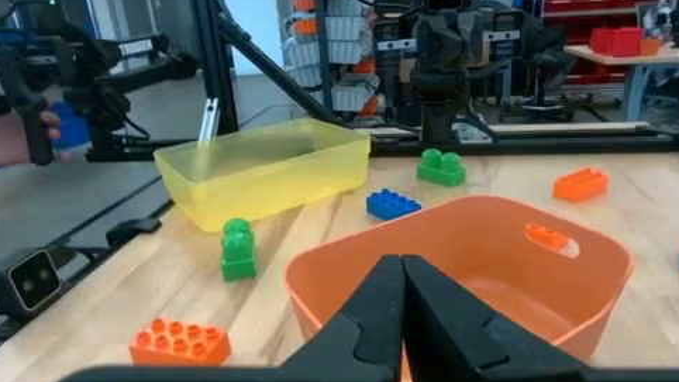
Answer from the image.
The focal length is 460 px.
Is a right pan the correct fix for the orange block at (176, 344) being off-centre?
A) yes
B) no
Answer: B
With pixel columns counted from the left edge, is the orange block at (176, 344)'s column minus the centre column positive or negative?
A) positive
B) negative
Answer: B
